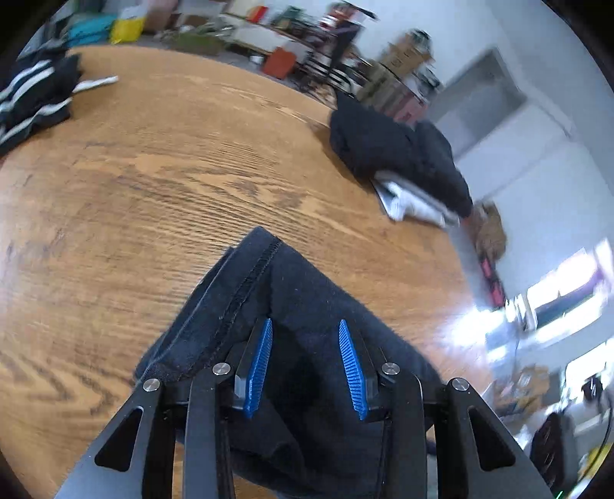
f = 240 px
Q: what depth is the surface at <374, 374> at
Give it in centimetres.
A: Its depth is about 7.4 cm.
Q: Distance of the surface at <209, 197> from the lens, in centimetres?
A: Close to 18.4 cm.
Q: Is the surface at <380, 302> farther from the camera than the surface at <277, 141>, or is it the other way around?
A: I think the surface at <277, 141>.
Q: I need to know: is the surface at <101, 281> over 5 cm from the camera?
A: Yes
